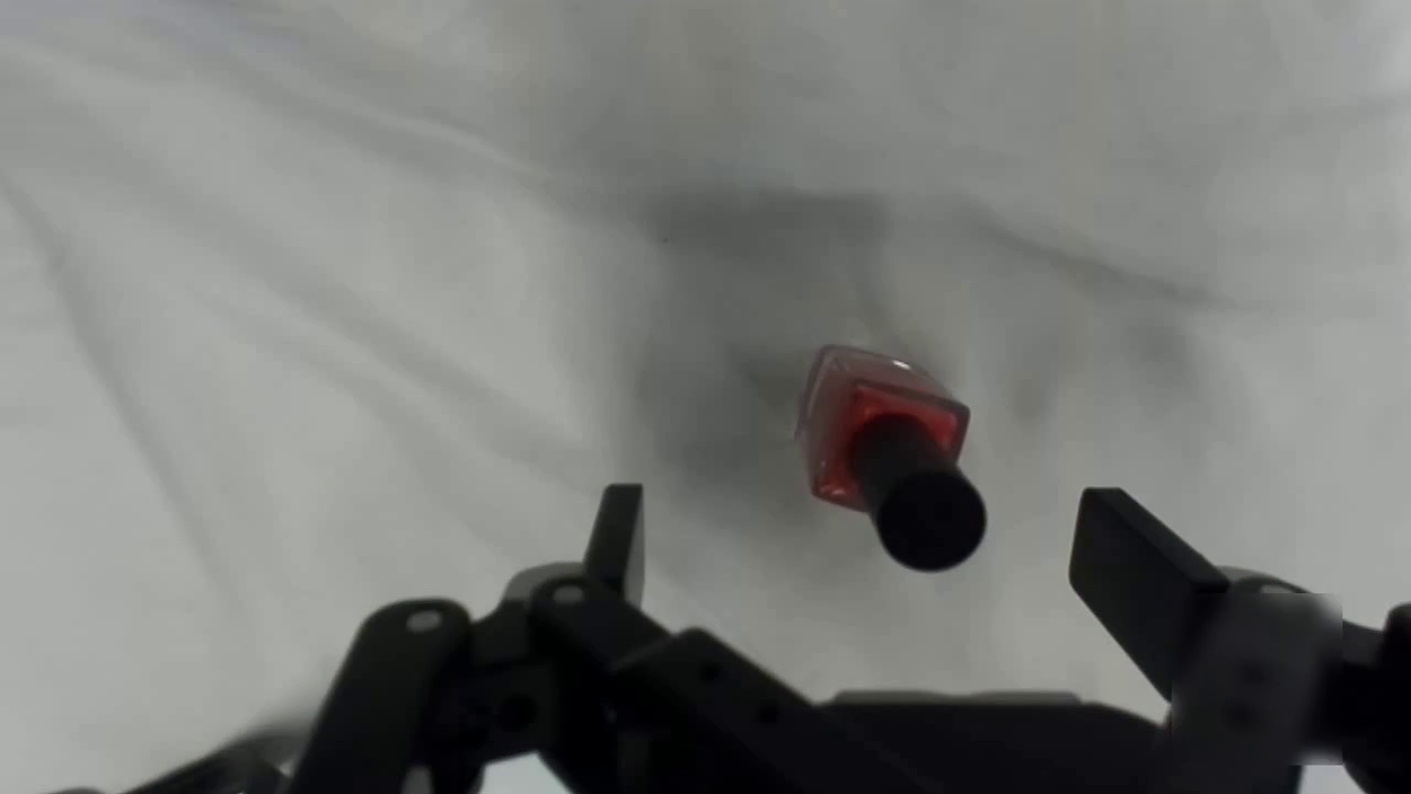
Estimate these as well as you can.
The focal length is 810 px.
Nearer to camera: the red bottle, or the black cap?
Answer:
The black cap.
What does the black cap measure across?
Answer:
Approx. 1.7 centimetres.
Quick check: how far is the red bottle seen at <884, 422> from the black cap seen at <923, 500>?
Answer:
Approx. 3.2 centimetres.
